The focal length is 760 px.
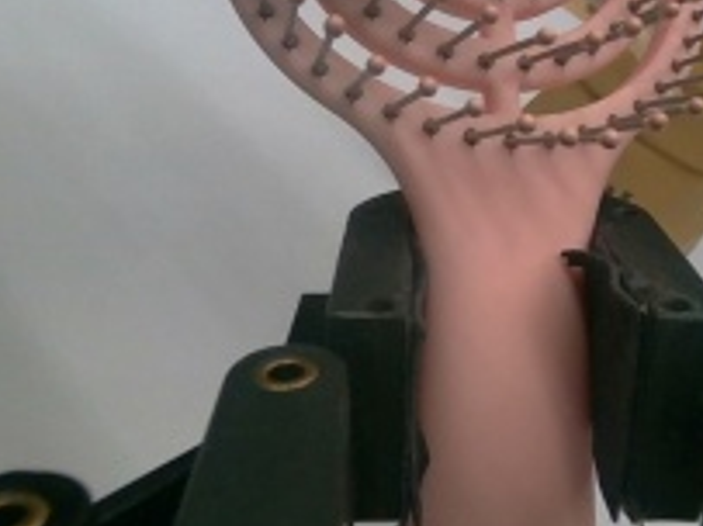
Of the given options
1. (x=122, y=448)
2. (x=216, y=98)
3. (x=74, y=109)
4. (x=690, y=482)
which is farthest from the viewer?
(x=216, y=98)

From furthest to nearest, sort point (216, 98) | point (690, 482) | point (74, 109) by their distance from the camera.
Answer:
point (216, 98) → point (74, 109) → point (690, 482)

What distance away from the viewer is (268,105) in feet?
0.905

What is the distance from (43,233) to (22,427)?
0.186 ft

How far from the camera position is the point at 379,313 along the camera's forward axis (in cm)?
7.7

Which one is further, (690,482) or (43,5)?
(43,5)

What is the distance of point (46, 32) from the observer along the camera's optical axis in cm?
26.3

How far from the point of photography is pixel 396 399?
7.7cm

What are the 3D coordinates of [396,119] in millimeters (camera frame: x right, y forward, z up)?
(6, 91, 18)

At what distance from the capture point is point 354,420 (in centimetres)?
7.8

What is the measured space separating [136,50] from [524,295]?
0.224 m

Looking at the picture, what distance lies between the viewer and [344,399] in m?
0.068

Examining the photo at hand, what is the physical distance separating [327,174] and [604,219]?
168 millimetres

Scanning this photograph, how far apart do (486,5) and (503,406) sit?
0.157 feet

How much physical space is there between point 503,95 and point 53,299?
13.8 cm

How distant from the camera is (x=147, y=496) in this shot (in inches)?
2.70

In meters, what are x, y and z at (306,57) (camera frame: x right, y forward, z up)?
(-0.005, 0.090, 0.025)

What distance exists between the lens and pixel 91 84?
0.827ft

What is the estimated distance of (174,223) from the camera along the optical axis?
220mm

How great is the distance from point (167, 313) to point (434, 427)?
0.405 feet

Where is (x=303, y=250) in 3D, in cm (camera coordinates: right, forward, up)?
(-1.4, 22.9, 0.4)

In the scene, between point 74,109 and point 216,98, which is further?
point 216,98

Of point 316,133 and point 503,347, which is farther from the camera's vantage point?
point 316,133
